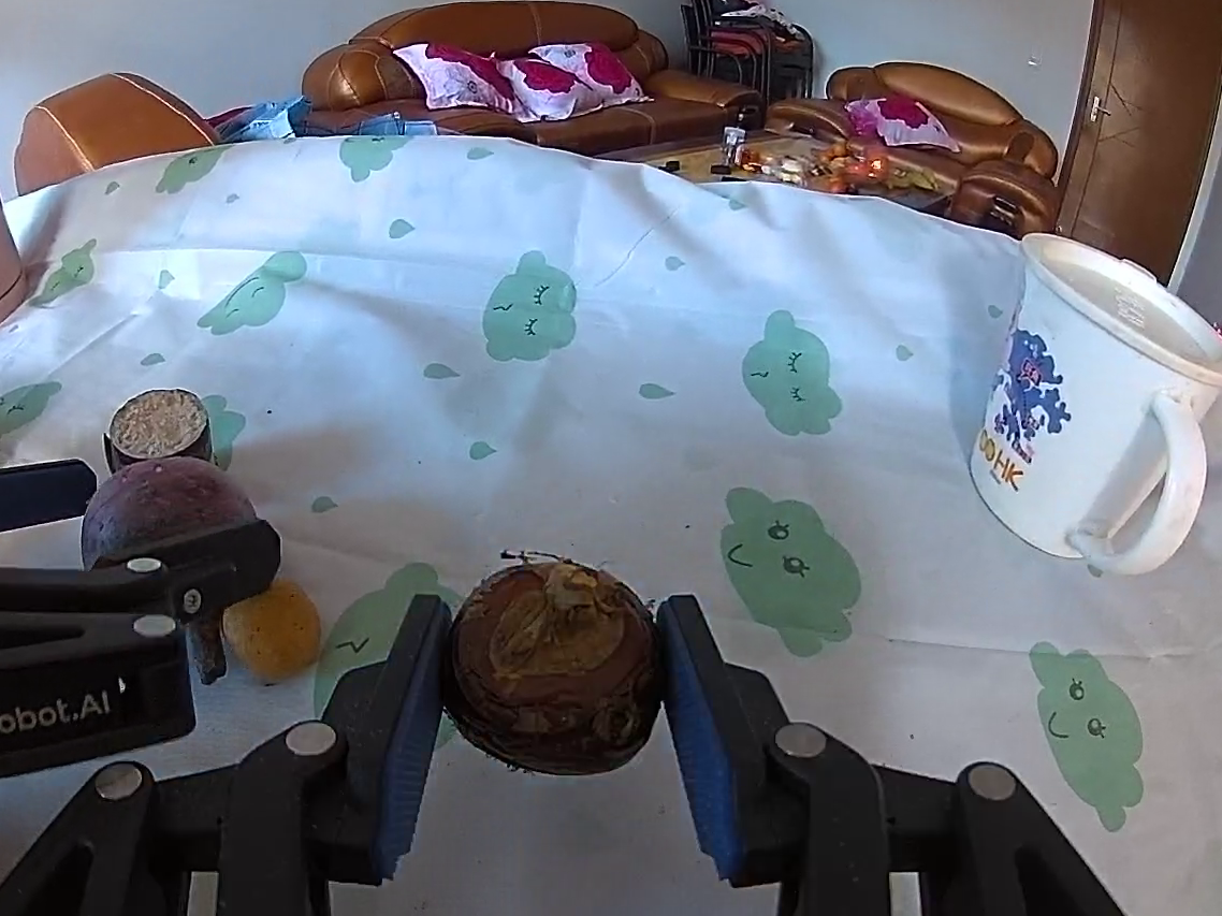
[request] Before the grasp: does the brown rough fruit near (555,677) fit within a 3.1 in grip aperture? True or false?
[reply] true
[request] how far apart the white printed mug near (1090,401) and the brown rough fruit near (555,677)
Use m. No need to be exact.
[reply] roughly 0.19 m
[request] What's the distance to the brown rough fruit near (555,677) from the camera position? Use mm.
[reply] roughly 99 mm
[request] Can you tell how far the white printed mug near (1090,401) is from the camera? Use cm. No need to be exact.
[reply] roughly 16 cm
